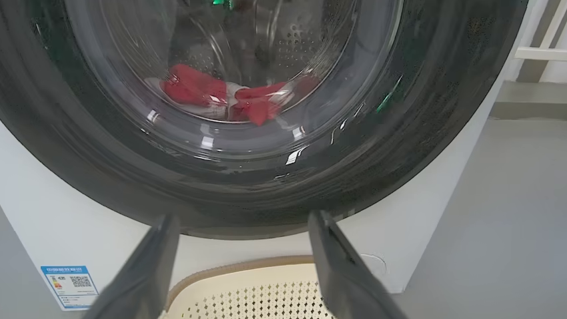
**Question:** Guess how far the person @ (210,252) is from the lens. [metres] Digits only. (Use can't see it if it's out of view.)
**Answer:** can't see it

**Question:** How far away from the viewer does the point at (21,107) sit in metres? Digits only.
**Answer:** 0.260

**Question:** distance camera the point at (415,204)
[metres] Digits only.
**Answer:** 0.433

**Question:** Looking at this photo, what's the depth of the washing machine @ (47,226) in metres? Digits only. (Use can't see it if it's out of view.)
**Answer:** 0.360

